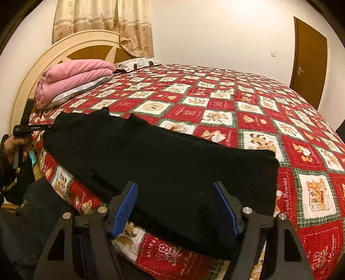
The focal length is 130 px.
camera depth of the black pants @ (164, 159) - 19cm
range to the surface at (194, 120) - 29cm
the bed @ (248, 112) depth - 31cm
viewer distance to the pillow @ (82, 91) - 60cm
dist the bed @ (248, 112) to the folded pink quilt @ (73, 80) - 86cm
